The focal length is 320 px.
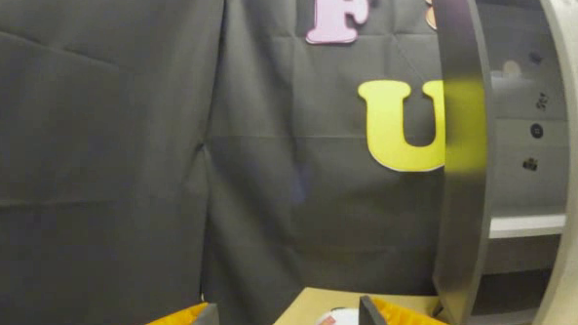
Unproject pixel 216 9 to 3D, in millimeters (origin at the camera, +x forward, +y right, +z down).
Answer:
(1222, -327, -780)

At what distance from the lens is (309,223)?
1.054 meters

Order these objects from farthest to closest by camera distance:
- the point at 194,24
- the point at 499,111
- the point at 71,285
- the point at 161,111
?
the point at 194,24 > the point at 161,111 > the point at 499,111 > the point at 71,285

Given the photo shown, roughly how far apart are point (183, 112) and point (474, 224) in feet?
3.171

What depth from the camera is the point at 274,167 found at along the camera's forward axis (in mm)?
1102

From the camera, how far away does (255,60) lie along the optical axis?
1.179 metres

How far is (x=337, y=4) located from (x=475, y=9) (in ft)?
2.693

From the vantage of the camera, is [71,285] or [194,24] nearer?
[71,285]

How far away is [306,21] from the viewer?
45.38 inches

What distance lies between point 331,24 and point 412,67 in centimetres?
38.4

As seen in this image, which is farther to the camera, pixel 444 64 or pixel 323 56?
pixel 323 56

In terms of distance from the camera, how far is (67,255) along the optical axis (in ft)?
1.994

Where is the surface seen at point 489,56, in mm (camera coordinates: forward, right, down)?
(728, 593, -345)

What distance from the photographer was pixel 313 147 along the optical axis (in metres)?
1.074

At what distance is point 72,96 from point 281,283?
0.981m

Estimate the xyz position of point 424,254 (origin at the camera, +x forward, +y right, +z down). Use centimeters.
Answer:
(92.3, 44.6, 34.9)

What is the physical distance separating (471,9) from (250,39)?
0.934 metres

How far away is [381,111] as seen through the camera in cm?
100.7

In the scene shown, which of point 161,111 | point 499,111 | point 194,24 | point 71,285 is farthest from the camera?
point 194,24

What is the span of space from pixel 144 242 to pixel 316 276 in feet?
1.956

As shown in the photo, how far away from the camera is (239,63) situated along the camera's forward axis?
46.69 inches

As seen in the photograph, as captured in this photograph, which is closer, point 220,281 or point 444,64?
point 444,64

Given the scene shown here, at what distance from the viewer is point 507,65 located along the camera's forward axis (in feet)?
2.332
